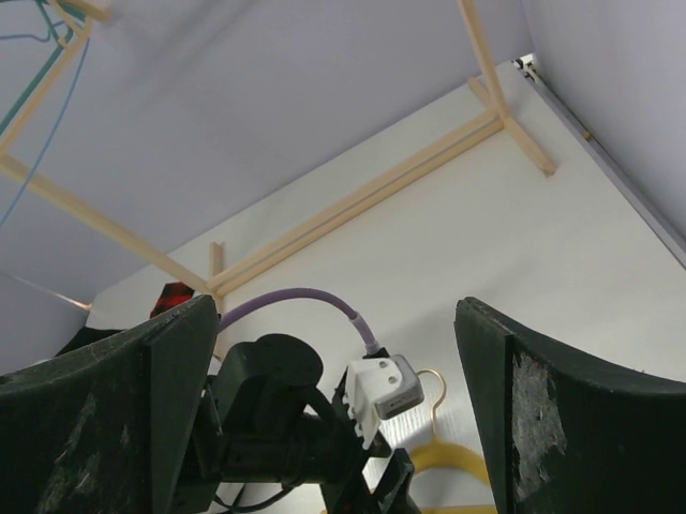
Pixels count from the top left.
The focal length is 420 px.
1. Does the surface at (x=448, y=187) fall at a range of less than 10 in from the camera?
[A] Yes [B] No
[B] No
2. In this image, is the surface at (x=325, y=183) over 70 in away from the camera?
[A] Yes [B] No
[B] No
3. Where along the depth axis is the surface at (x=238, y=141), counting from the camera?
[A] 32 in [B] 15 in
[A] 32 in
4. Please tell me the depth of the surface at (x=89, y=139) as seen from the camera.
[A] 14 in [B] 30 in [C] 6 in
[B] 30 in
